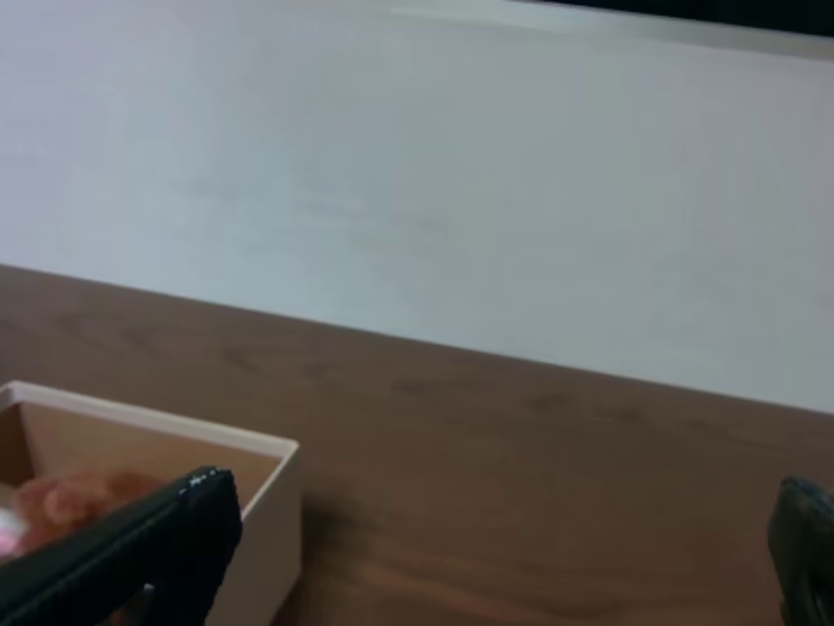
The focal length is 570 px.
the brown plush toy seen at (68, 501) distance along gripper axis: 14.2 cm
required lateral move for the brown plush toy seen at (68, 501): left
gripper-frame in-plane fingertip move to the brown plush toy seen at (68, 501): left by 21.7 cm / down by 13.3 cm
